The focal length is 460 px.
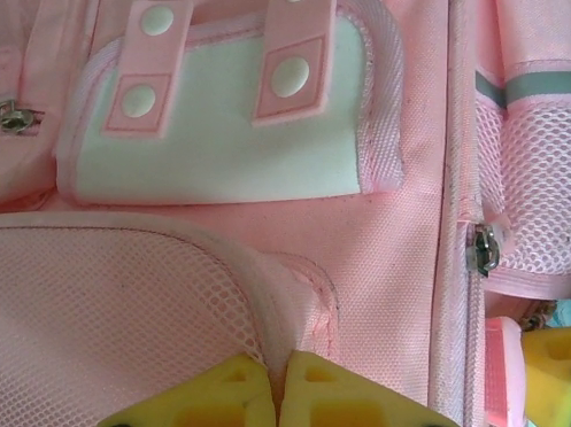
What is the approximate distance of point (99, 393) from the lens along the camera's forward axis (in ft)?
0.348

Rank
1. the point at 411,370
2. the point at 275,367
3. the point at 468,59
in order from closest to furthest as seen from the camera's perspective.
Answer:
1. the point at 275,367
2. the point at 411,370
3. the point at 468,59

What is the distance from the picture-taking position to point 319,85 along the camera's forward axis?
0.148 m

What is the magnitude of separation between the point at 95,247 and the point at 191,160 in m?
0.052

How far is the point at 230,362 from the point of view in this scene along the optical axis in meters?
0.085

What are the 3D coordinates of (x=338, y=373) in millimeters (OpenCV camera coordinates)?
(9, 29, 81)

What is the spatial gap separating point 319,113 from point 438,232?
0.176 feet

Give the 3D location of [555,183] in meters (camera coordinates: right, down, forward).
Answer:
(0.106, -0.012, 0.182)

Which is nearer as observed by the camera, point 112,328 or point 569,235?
point 112,328

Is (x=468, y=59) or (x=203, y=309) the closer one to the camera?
(x=203, y=309)

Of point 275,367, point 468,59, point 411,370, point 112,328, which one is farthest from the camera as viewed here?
point 468,59

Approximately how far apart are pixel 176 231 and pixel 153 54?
0.093m

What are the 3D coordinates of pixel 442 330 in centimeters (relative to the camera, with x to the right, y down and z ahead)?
(4.7, 3.5, 13.7)

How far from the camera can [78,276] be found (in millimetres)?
116

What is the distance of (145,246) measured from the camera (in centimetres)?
11.2

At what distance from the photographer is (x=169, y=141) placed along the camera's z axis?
16.1 centimetres

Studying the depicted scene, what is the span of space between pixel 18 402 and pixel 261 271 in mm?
72

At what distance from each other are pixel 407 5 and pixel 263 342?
0.135 meters

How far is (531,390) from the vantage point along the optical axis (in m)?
0.164

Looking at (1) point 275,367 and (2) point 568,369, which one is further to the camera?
(2) point 568,369

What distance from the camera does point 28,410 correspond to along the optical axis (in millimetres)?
111

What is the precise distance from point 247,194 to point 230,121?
1.06 inches

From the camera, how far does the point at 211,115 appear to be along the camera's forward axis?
0.160 metres
